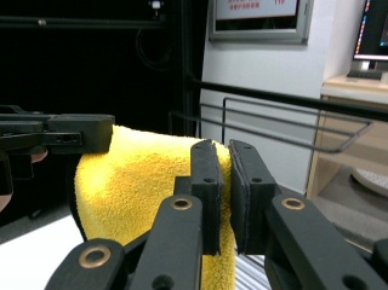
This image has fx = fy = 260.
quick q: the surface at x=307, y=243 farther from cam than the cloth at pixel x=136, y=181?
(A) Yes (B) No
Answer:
(B) No
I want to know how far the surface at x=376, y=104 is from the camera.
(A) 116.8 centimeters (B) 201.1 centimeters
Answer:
(A) 116.8 centimeters
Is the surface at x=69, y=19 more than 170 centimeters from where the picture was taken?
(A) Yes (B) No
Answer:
(B) No
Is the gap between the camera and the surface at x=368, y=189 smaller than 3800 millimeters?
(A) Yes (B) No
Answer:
(A) Yes
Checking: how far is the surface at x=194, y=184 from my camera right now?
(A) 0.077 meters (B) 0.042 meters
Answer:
(A) 0.077 meters
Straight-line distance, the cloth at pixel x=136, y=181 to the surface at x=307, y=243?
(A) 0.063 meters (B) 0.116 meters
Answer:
(B) 0.116 meters
